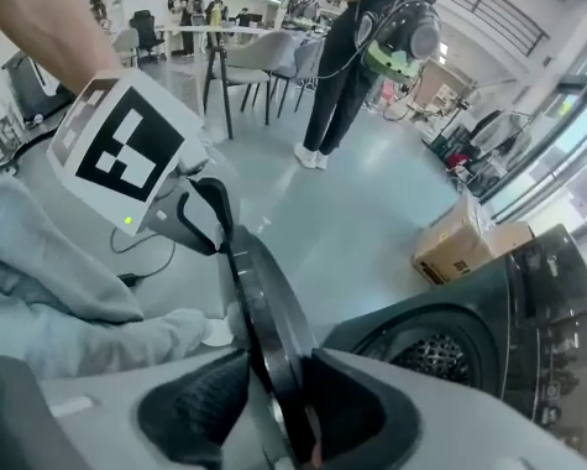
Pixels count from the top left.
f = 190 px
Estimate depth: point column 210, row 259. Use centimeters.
82.9

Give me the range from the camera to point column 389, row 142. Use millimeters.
2233

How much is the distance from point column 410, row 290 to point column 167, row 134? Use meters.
1.340

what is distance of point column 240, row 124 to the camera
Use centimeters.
143.8

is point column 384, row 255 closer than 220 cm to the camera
Yep.

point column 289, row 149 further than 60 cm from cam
Yep.

